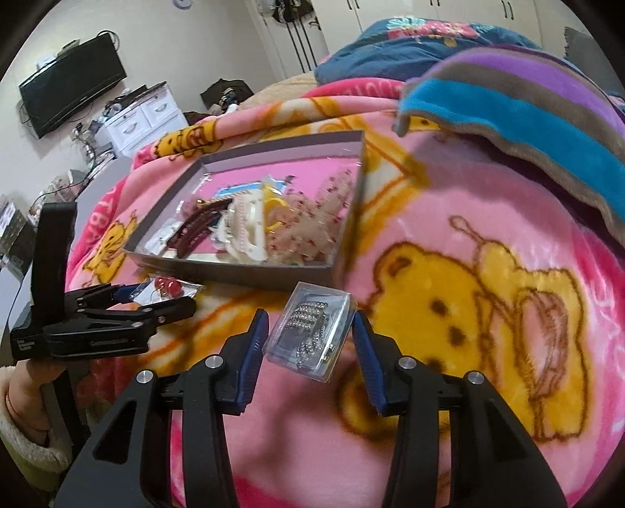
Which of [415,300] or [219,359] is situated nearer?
[219,359]

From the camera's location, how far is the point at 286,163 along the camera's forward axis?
34.5 centimetres

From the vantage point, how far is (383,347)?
0.084 m

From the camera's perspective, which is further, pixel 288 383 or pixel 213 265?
pixel 213 265

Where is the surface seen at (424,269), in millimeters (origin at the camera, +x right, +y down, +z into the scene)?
(90, 9, 175)

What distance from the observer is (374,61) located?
39.1 centimetres

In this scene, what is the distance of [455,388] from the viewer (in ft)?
0.207

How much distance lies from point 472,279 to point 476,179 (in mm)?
134

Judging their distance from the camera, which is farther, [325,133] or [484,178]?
[325,133]

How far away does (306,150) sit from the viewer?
1.084ft

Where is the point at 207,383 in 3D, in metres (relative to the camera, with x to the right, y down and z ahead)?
(-0.033, 0.040, 0.063)

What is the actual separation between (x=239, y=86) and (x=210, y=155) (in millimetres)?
2043

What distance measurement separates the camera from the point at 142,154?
0.502m

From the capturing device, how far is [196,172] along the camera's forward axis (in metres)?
0.389

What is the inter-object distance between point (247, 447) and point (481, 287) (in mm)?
202

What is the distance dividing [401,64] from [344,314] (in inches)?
20.09

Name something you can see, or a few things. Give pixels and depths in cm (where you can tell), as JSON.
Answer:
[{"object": "wall TV", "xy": [74, 97]}, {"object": "pink bear-print blanket", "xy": [488, 293], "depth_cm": 14.1}, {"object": "white dresser", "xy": [136, 117], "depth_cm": 99.1}]

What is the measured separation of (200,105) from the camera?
1.760 meters
